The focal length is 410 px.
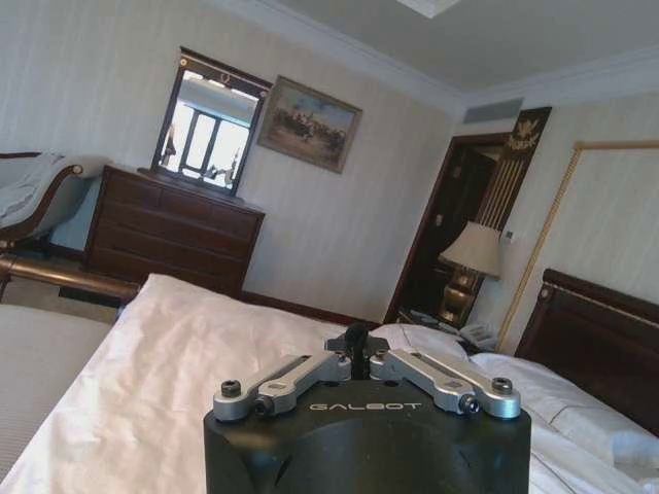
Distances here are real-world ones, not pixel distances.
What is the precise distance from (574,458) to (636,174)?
149.3cm

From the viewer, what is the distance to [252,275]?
3604 millimetres

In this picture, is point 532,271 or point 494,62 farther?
point 494,62

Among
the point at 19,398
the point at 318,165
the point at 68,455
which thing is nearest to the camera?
the point at 68,455

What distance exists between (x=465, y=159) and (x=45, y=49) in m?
3.39

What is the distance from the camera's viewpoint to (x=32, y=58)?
2.81 meters

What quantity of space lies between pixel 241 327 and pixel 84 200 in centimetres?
239.5

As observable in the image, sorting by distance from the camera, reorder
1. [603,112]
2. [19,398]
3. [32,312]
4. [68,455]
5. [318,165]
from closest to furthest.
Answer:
[68,455]
[19,398]
[32,312]
[603,112]
[318,165]

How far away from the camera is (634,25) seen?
201.8 centimetres

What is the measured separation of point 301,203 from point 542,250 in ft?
6.40

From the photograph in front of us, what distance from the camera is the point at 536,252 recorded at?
250.0cm

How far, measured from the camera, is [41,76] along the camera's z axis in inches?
112.19

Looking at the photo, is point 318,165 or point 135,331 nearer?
point 135,331

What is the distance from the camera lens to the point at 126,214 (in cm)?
280.5

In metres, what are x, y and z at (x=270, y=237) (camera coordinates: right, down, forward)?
(-0.526, -0.122, 3.569)

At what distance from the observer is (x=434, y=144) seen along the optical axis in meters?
3.79

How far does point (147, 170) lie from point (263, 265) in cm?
120.6

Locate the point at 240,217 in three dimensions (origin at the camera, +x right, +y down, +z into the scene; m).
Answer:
(-0.667, -0.249, 3.018)

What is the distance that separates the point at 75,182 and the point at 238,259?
117.6cm

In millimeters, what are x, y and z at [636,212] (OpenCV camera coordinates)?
(1530, -192, 2001)

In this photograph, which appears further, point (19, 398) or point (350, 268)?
point (350, 268)

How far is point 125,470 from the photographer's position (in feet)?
2.21

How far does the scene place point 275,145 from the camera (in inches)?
133.82
